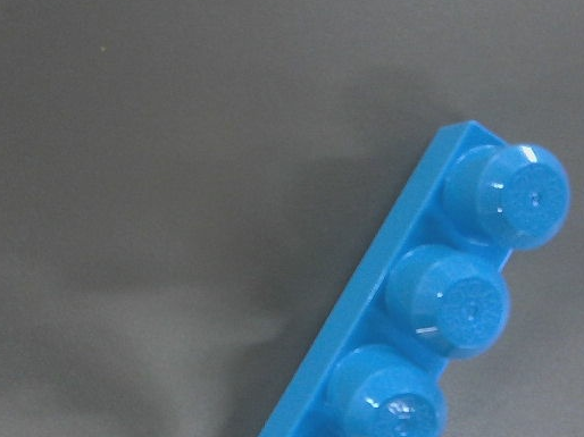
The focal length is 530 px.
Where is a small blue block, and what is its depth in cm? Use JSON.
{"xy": [359, 413], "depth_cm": 13.4}
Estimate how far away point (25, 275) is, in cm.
15.0
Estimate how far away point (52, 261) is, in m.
0.151
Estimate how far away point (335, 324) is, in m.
0.156
